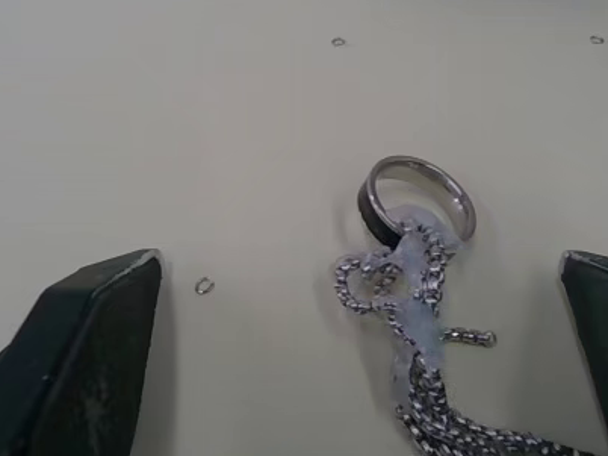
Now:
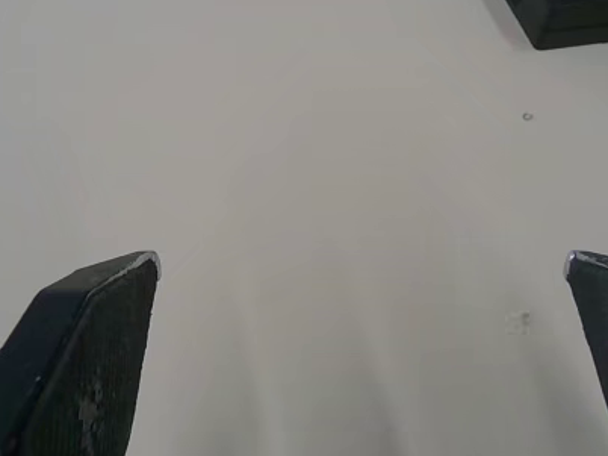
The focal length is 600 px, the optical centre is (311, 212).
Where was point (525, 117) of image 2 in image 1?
[335, 45]
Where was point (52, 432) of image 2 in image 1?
on the gripper
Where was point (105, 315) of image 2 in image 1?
on the gripper
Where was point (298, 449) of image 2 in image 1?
out of view
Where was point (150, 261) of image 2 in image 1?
on the gripper
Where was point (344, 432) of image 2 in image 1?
out of view
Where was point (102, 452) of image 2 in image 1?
on the gripper
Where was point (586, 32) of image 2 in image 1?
out of view
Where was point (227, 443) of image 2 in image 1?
out of view
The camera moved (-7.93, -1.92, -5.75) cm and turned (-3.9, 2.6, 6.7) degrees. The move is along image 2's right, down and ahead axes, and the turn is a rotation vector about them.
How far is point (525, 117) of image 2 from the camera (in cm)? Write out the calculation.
In image 1: (335, 45)
Lens distortion: small
With the camera's turn undone = (335, 45) rotated by (3.9, -2.6, -6.7) degrees = (286, 0)
Shift in x = 286 - 525 = -239 px
Pixels from centre = 286 - 311 = -25 px
Depth = (focal length * move right - pixels from centre * move ahead) / shift = (600 * (-7.93) - (-25) * (-5.75)) / (-239) = (-4758 - 143.75) / (-239) = -4901.75 / (-239) = 20.5 cm
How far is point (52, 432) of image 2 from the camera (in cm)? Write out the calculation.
In image 1: it moves with the camera, so can't triangulate
Depth ≈ 6.1 cm
